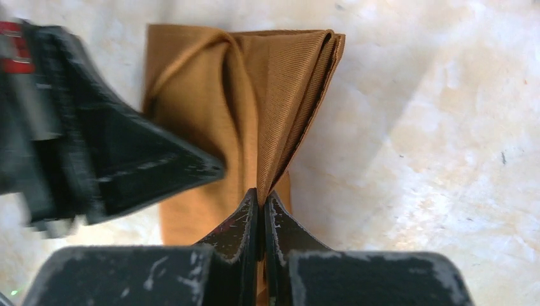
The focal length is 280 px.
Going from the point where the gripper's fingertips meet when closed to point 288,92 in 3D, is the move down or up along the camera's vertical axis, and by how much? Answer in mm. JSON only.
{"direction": "up", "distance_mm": 47}

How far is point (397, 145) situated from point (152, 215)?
0.641 feet

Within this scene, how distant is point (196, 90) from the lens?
0.620ft

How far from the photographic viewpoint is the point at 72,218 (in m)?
0.135

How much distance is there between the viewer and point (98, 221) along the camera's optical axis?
0.483 ft

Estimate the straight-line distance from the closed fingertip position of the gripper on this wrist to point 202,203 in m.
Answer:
0.073

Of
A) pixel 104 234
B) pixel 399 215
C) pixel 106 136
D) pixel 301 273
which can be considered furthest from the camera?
pixel 104 234

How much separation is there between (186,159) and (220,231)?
0.327 feet

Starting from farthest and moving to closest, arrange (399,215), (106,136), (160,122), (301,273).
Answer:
(160,122) > (399,215) > (106,136) > (301,273)

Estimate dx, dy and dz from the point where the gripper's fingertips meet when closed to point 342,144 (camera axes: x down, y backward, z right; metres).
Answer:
(-0.027, -0.030, 0.051)

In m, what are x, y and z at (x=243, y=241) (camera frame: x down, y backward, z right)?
(0.025, -0.078, -0.008)

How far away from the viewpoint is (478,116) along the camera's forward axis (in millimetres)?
155

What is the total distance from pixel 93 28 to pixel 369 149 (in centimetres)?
23.6

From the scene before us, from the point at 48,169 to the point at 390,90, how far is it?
0.610ft

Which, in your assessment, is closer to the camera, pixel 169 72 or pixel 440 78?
pixel 440 78

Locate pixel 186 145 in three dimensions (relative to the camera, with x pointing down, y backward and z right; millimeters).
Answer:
(-6, -175, -53)

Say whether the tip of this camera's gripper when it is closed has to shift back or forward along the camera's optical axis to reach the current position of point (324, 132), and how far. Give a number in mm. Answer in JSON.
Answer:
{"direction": "forward", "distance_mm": 32}

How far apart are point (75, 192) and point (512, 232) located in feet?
0.792

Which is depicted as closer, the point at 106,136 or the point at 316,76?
the point at 316,76

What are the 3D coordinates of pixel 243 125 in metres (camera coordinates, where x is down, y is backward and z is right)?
(-0.020, -0.186, -0.018)

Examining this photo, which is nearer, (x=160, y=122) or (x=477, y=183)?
(x=477, y=183)

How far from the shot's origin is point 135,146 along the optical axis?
0.158 meters

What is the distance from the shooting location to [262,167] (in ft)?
0.424

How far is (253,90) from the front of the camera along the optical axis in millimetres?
181

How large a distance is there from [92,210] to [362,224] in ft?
0.527

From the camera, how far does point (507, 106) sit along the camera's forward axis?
0.493 ft

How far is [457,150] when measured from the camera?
0.526 feet
